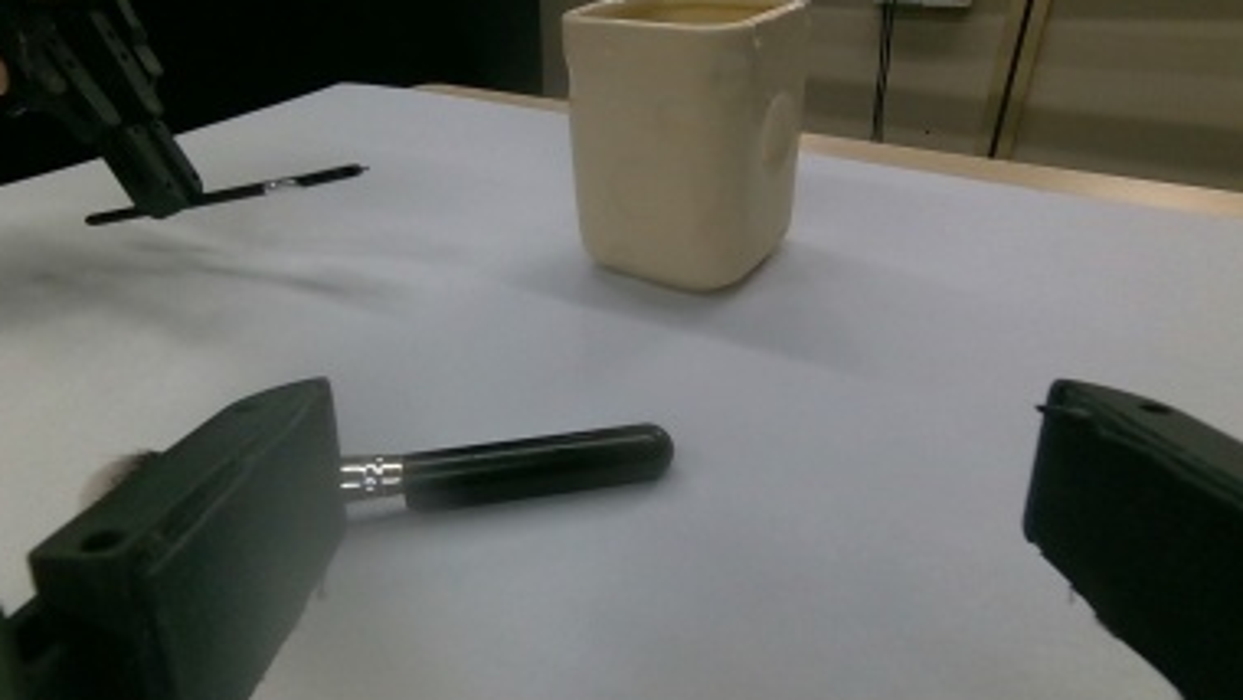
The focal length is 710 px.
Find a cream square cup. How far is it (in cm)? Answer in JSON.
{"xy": [682, 53], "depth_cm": 24.8}
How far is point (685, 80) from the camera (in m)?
0.252
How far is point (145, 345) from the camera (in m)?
0.297
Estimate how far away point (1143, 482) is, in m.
0.075
